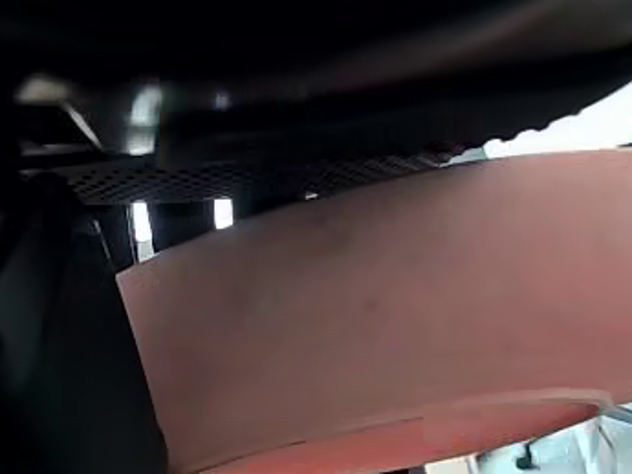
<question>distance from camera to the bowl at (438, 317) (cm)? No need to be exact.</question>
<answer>9 cm, roughly.</answer>
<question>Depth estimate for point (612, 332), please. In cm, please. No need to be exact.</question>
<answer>Estimated at 9 cm.</answer>
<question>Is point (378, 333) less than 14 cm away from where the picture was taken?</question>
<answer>Yep</answer>
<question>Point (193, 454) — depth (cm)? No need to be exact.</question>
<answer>Roughly 8 cm.</answer>
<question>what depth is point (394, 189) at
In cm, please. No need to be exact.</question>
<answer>Around 9 cm.</answer>
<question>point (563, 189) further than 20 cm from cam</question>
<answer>Nope</answer>
